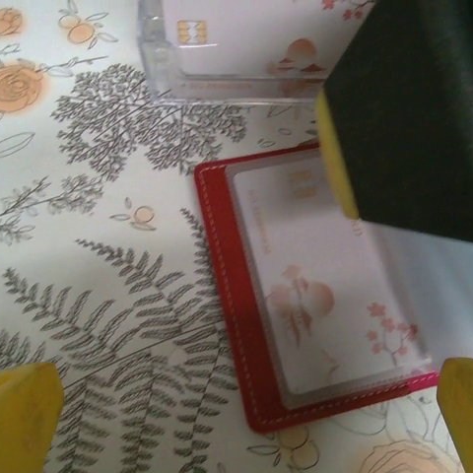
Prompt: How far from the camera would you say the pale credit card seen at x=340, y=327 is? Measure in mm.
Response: It's about 144 mm away.

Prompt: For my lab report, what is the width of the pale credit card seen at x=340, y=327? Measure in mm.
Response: Probably around 51 mm.

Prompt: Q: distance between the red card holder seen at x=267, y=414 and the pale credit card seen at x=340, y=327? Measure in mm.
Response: Roughly 41 mm in a straight line.

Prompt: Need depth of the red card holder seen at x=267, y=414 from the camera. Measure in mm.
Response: Estimated at 134 mm.

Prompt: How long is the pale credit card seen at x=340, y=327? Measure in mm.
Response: close to 91 mm

